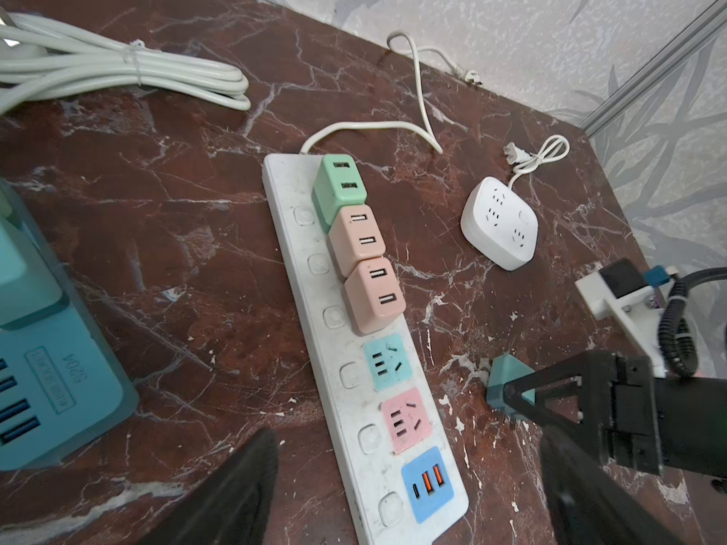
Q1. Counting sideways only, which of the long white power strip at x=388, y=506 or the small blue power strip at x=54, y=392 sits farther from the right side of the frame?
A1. The small blue power strip

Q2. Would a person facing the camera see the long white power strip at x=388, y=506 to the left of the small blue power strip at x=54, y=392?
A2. Yes

